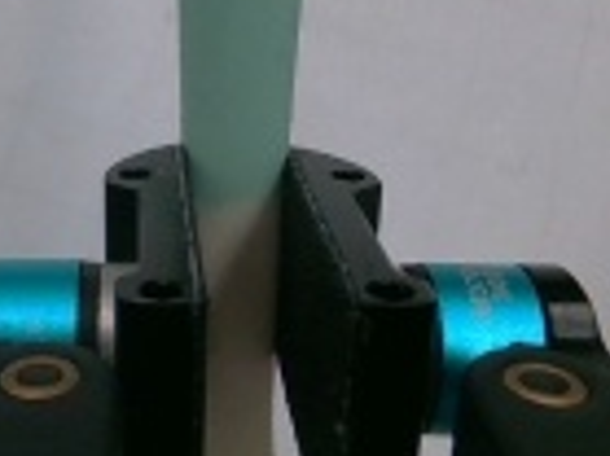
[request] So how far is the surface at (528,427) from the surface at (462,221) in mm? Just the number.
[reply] 154
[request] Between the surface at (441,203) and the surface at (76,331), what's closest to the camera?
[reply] surface at (76,331)
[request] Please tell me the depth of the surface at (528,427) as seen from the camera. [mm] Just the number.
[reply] 70
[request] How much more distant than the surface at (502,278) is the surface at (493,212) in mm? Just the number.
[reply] 136
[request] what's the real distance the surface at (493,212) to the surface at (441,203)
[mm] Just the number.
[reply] 12
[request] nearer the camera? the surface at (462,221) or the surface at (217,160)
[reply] surface at (217,160)
